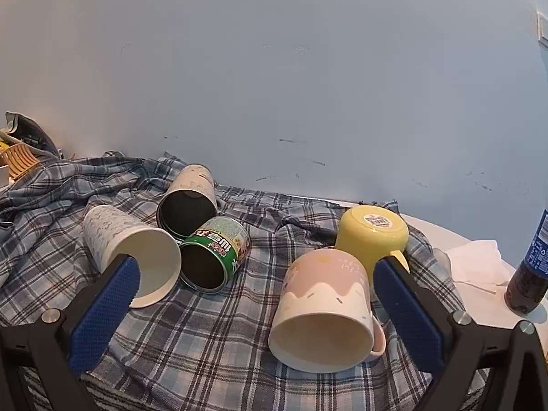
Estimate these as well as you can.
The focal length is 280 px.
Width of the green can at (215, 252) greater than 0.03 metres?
Yes.
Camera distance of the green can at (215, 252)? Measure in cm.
26.4
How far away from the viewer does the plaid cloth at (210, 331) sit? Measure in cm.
23.4
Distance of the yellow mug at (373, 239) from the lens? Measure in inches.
10.3
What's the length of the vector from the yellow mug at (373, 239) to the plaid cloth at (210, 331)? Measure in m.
0.187
